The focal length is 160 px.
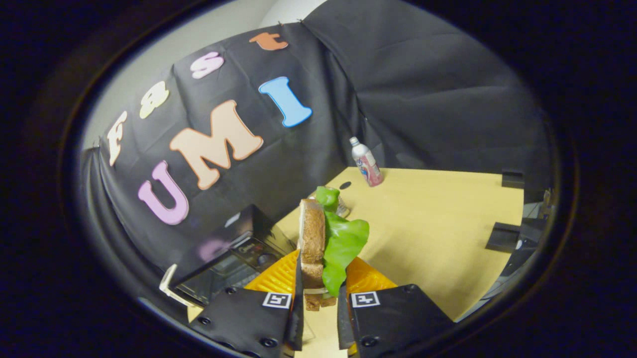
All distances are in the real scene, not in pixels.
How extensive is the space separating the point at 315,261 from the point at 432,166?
3.026 ft

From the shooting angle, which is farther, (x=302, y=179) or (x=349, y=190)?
(x=302, y=179)

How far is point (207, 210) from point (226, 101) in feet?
1.866

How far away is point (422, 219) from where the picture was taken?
0.303 meters

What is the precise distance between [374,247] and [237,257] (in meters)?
0.266

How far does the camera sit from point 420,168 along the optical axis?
0.839 meters

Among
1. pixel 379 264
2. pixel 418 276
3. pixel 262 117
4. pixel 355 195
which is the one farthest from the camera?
pixel 262 117

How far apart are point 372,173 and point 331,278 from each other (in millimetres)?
448

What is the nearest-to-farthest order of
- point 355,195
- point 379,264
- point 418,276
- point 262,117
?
point 418,276, point 379,264, point 355,195, point 262,117

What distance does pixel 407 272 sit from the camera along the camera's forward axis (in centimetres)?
21.6

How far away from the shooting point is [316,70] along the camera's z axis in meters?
0.676

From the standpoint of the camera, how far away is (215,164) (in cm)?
58.0

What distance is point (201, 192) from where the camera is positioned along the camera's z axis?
1.854 feet

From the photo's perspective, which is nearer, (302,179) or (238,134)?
(238,134)

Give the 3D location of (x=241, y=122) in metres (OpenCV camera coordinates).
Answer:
(-0.357, -0.318, 0.603)

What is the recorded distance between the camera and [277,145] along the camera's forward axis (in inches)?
27.37

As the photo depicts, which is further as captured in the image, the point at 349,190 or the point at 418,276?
the point at 349,190

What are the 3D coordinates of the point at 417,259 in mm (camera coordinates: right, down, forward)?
(171, 152, 228)

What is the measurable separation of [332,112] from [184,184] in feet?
2.670

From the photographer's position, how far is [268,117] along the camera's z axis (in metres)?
0.653

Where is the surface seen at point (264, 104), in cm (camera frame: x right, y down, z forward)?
(-26.9, -42.8, 63.1)

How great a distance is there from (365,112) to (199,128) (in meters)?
0.894

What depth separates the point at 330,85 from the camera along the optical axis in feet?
2.407
